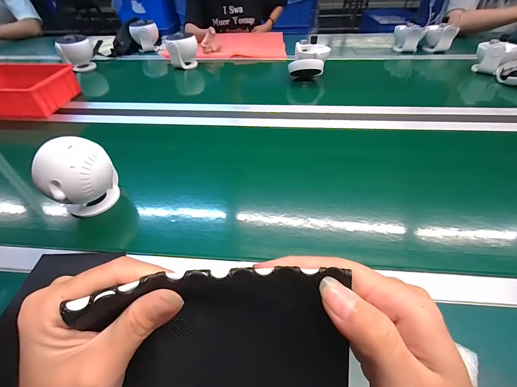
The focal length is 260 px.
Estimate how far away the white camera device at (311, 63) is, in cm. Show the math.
Edges: (289, 75), (330, 48)
Physical size ≈ 16.8 cm
Apparent size = √((330 - 289)² + (75 - 48)²) = 49 px
Depth = focal length · physical size / apparent size = 260 · 16.8 / 49 = 89.1 cm
